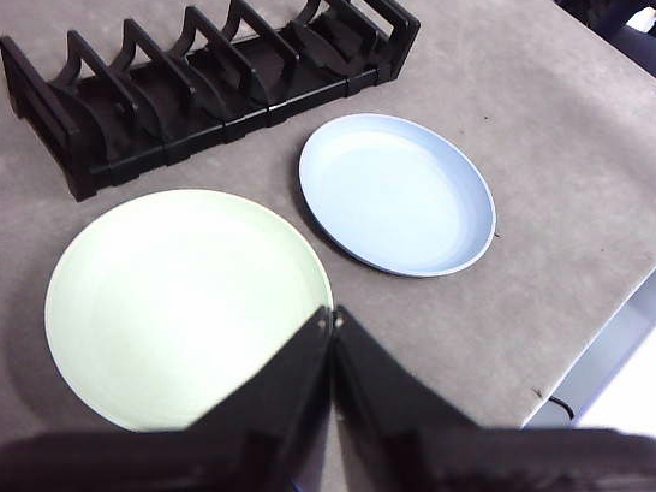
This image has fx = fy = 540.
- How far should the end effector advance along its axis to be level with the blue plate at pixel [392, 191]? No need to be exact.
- 406 mm
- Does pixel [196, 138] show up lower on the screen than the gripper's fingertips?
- No
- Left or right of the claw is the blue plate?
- Right
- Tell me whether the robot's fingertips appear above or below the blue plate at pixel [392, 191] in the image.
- Below
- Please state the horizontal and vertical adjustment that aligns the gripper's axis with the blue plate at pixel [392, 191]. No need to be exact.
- 61 mm right, 99 mm down
